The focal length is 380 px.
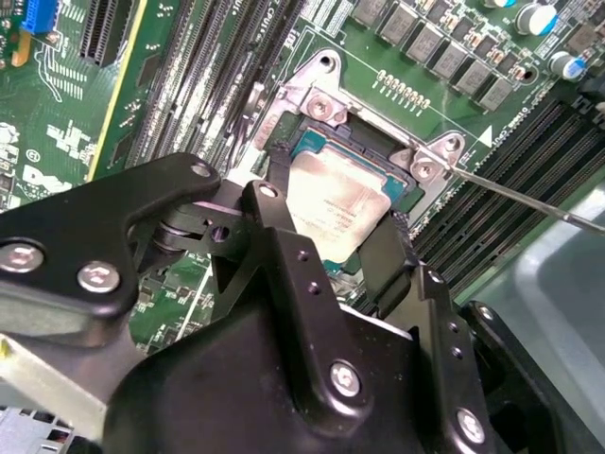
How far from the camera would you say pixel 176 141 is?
0.460ft

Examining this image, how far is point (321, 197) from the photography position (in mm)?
145

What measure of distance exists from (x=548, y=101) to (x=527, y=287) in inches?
3.06

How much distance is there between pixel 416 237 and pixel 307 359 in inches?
4.52

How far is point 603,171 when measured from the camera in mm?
146

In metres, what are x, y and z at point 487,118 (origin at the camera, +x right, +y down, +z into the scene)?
(0.068, -0.039, 0.136)

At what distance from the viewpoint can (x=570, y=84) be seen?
124 mm

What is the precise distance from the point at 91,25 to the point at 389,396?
130 millimetres

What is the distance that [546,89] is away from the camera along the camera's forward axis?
0.130 m

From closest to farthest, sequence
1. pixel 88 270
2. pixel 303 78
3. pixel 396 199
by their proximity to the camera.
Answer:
pixel 88 270 → pixel 303 78 → pixel 396 199

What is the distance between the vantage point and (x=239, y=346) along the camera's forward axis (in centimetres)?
6.5

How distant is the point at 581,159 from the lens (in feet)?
0.462

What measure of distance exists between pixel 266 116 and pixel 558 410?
12.0cm

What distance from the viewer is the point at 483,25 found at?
4.68 inches

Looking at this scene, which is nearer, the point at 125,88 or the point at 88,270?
the point at 88,270

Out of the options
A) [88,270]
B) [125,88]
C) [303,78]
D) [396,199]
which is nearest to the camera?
[88,270]

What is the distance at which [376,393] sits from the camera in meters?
0.071

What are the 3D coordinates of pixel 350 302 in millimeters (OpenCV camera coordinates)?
(25, 38, 187)

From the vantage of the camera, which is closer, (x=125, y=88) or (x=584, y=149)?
(x=125, y=88)

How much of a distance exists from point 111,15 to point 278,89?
5.5 cm

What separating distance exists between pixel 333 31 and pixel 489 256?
0.118m

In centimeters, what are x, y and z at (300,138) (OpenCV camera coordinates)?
(0.0, -3.1, 13.6)

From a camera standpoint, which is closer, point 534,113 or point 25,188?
point 534,113
